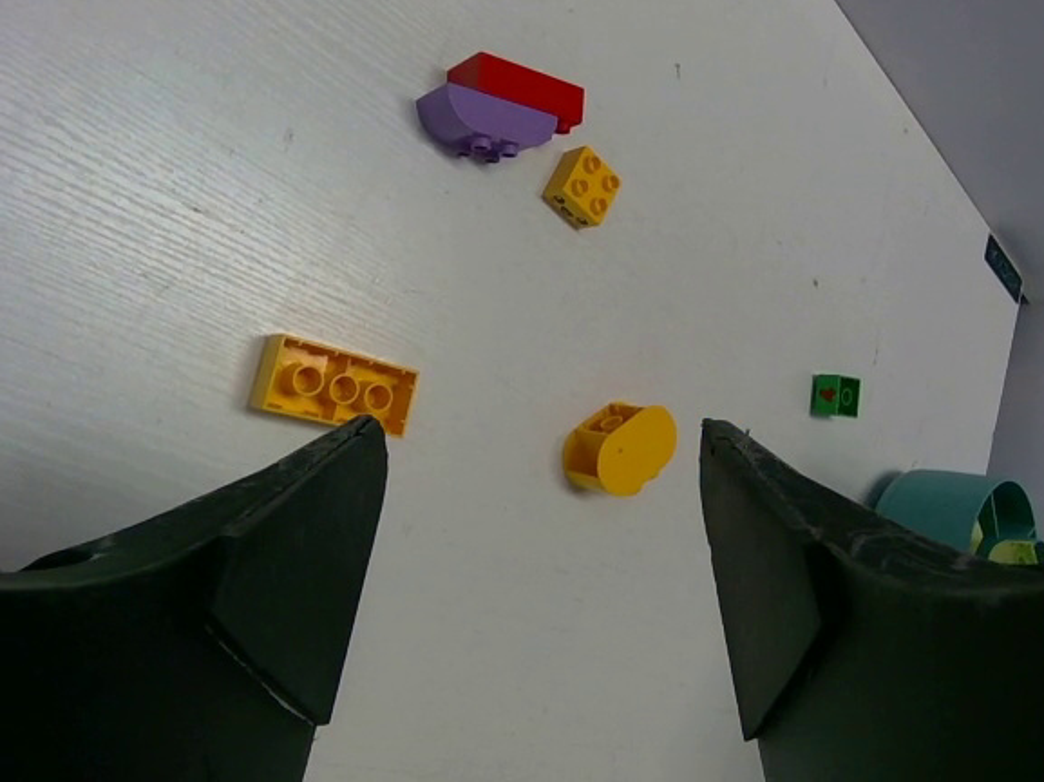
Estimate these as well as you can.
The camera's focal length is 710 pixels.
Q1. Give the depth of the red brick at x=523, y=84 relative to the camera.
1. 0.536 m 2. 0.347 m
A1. 2. 0.347 m

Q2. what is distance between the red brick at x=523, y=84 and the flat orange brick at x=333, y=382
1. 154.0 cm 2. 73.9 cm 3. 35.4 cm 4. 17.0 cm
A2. 4. 17.0 cm

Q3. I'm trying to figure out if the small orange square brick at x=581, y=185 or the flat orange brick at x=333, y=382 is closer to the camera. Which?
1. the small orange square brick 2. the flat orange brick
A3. 2. the flat orange brick

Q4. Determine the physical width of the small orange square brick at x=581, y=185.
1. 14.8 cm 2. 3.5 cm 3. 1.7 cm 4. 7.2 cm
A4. 2. 3.5 cm

